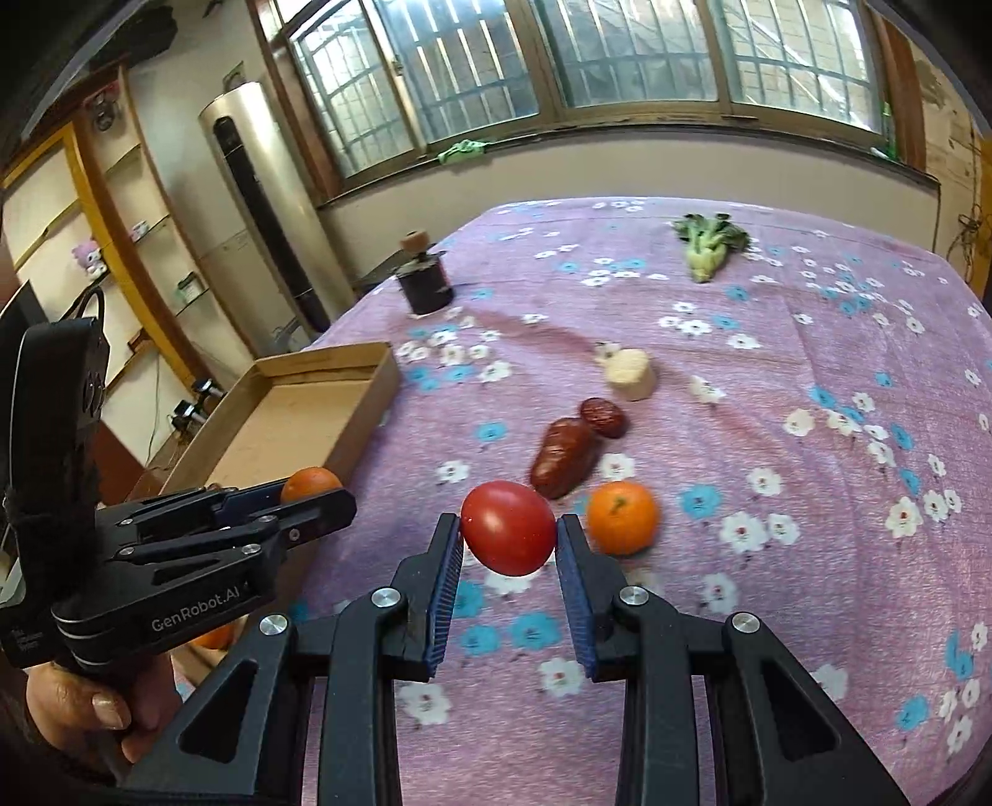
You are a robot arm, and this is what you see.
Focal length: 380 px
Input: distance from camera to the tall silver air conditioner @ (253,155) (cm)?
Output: about 115.0cm
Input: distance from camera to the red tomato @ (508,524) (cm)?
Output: about 11.0cm
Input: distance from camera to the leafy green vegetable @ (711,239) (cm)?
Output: about 34.3cm
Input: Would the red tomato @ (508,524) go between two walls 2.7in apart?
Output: yes
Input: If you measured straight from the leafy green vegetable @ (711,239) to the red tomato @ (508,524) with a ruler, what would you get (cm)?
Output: about 40.3cm
